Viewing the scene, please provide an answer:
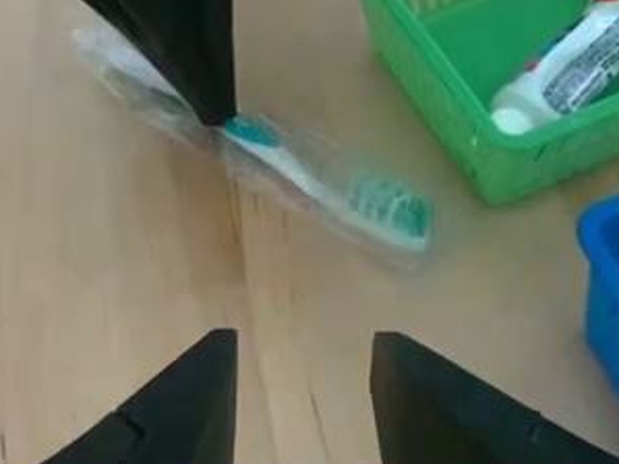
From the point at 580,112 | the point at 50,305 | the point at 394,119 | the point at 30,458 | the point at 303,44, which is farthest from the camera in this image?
the point at 303,44

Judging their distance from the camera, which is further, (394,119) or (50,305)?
(394,119)

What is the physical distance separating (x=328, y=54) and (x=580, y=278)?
130 mm

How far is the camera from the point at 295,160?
0.251m

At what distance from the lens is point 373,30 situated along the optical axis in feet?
0.833

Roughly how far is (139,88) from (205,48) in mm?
55

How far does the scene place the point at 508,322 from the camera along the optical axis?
21.6cm

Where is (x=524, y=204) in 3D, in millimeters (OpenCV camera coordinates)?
(73, -9, 236)

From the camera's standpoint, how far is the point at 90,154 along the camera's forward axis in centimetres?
26.2

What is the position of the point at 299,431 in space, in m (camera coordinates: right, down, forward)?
(-0.004, 0.061, 0.204)

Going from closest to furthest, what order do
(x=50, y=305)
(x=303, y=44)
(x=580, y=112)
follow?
1. (x=580, y=112)
2. (x=50, y=305)
3. (x=303, y=44)

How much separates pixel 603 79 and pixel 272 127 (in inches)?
4.60

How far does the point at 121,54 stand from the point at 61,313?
4.75 inches

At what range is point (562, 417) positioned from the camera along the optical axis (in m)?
0.201

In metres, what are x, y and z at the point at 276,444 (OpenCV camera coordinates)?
(-0.010, 0.064, 0.202)

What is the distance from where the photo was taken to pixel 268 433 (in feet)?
0.669

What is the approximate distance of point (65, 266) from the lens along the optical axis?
238 millimetres

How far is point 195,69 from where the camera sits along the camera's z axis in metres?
0.234

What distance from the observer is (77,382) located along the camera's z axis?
21.6cm

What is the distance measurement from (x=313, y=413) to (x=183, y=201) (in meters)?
0.092

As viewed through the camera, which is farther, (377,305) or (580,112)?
(377,305)

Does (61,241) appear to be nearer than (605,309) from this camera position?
No

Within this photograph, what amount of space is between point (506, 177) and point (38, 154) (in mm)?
178
